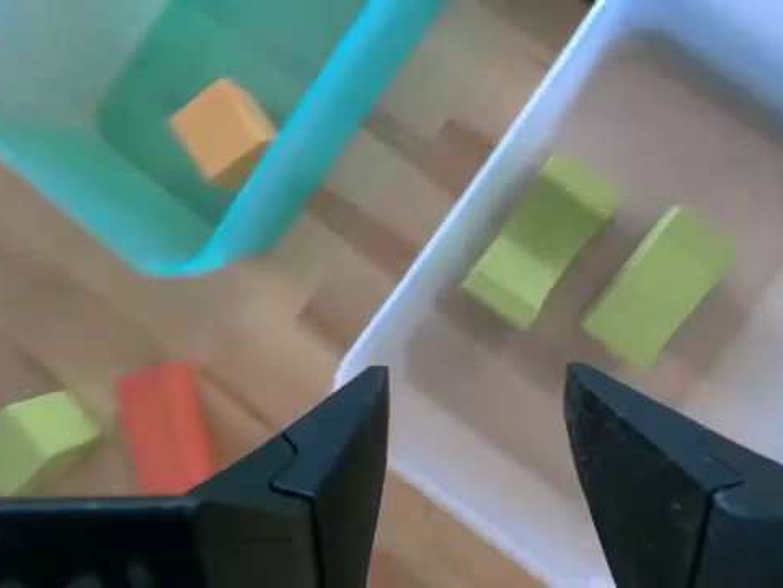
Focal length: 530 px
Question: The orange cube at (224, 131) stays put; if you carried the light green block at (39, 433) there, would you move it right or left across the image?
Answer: right

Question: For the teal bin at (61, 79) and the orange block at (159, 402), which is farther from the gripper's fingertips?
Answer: the teal bin

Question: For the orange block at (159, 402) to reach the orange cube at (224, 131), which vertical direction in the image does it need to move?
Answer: up

